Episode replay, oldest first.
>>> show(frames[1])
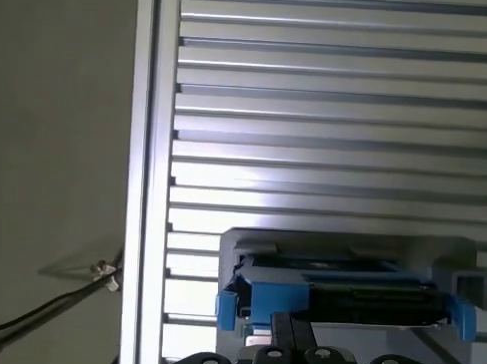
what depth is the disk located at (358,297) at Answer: around 179 mm
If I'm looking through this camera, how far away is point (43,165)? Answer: around 1156 mm
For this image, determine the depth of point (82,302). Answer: around 1128 mm
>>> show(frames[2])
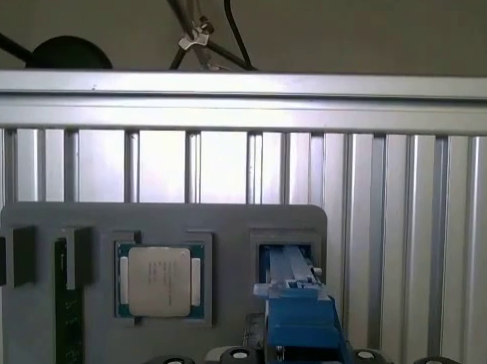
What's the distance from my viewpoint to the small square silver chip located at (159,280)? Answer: around 232 mm
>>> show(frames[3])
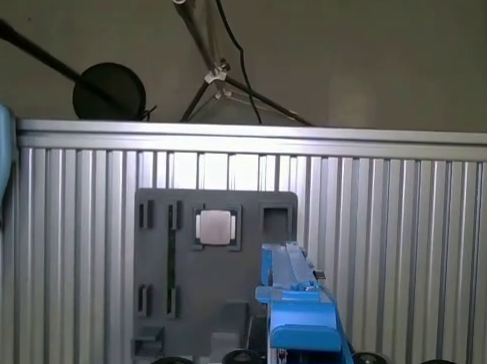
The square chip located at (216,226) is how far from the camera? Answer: around 486 mm
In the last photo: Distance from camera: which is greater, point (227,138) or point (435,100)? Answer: point (435,100)
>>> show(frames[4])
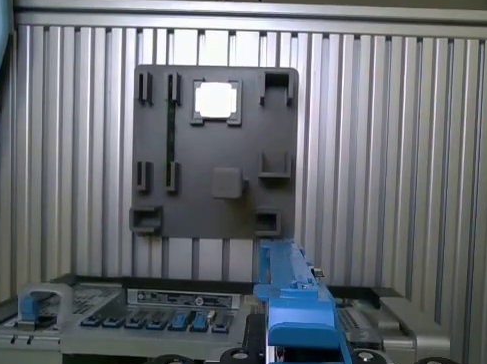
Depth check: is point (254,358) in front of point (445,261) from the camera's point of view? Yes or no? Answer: yes
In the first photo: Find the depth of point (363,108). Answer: around 334 mm
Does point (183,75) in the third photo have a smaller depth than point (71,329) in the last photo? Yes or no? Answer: no
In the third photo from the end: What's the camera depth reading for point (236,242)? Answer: around 243 mm
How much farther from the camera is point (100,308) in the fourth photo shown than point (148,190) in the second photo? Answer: 155 mm
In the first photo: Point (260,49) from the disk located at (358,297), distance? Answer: around 237 mm
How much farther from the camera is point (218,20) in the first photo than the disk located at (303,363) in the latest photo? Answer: 242 mm
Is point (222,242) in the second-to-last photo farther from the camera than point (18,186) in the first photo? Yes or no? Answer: no
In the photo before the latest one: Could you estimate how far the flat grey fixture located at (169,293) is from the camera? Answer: around 485 mm
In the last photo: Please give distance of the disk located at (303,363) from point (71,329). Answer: around 311 mm
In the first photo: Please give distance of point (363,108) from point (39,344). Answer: around 1182 mm
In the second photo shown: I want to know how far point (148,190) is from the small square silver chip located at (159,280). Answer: around 59 mm
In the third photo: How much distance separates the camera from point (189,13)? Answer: around 633 mm
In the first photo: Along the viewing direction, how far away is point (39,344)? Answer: around 1130 mm
